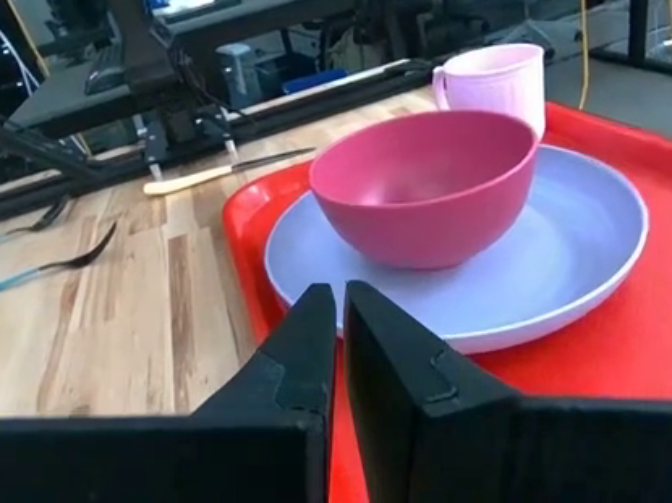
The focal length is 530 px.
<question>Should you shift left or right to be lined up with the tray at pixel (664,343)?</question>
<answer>To bring the tool in line with the tray at pixel (664,343), nudge it right.</answer>
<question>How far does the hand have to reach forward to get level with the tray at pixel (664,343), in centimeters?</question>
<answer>The remaining forward travel before the fingers are even with the tray at pixel (664,343) is 13.6 centimeters.</answer>
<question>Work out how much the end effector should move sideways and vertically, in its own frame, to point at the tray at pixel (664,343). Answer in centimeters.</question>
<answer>The sideways and vertical offset from the gripper's axis to the tray at pixel (664,343) is 18.8 centimeters right and 10.4 centimeters down.</answer>
